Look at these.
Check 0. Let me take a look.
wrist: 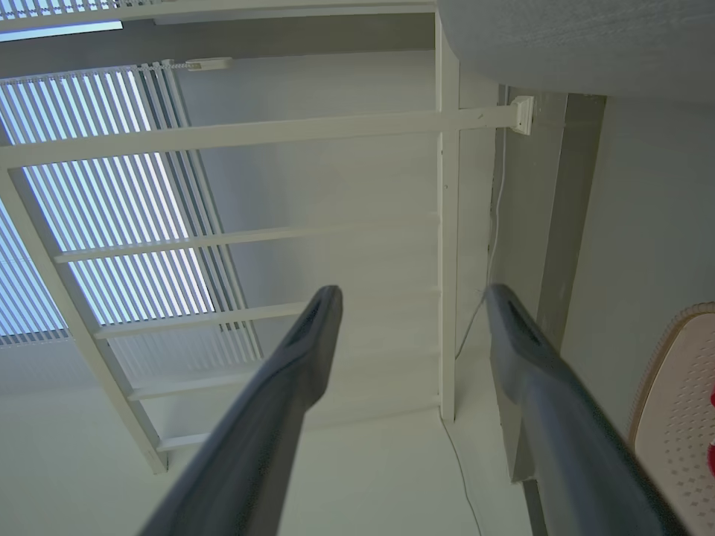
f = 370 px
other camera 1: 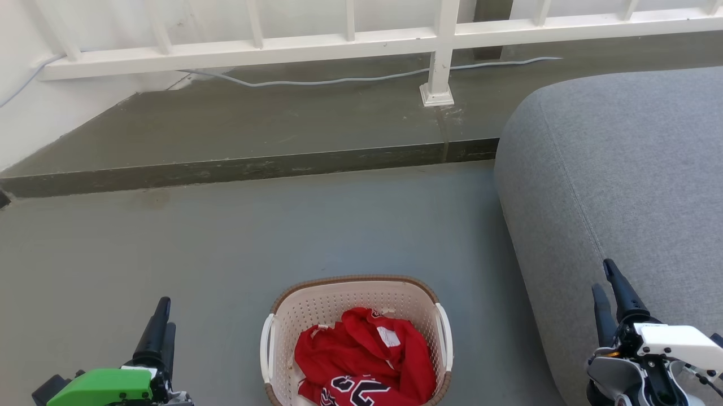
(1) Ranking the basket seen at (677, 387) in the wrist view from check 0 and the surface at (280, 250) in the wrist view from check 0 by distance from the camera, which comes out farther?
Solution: surface at (280, 250) in the wrist view from check 0
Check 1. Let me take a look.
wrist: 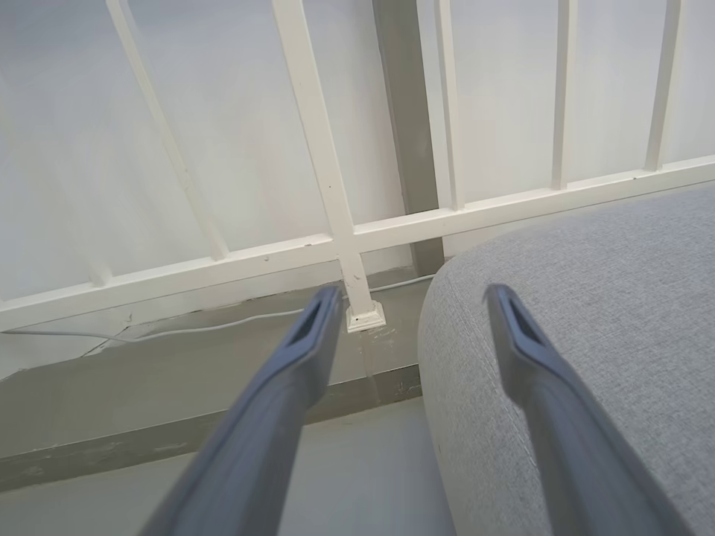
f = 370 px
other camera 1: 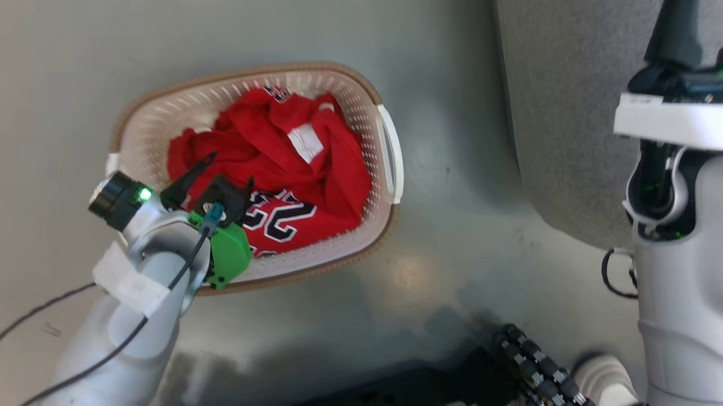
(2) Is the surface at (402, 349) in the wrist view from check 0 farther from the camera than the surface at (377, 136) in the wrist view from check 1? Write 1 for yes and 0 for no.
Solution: 1
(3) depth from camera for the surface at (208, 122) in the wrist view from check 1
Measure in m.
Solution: 0.737
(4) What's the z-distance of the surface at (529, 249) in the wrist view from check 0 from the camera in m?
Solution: 0.738
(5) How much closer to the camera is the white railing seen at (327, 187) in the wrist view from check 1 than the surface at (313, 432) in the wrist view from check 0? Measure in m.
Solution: 0.518
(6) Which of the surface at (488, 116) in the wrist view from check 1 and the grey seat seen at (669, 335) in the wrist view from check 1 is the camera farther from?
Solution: surface at (488, 116) in the wrist view from check 1
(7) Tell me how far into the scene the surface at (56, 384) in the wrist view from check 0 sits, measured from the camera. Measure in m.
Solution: 1.256
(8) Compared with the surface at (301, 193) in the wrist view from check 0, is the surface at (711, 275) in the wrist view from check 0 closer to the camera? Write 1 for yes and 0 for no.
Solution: 1
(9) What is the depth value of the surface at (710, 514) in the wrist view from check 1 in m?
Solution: 0.112
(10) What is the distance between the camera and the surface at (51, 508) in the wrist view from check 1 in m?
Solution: 0.588
